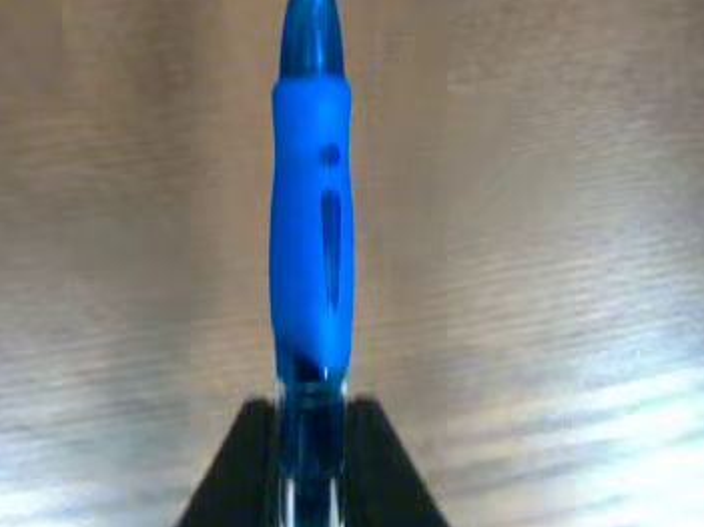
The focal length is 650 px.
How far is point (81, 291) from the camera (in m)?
0.121
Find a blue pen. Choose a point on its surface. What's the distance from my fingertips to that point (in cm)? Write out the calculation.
Where the fingertips would meet: pixel (313, 430), depth ≈ 9.5 cm
Blue pen: pixel (311, 209), depth ≈ 8.2 cm
Ahead = object depth − fingertip depth = 8.2 − 9.5 = -1.3 cm
Right of the fingertips ≈ 0.0 cm
Down from the fingertips ≈ -3.3 cm
Straight-line distance = √(ahead² + right² + down²) = √((-1.3)² + 0.0² + (-3.3)²) = 3.5 cm
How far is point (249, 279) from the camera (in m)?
0.122
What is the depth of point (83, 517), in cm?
12.9
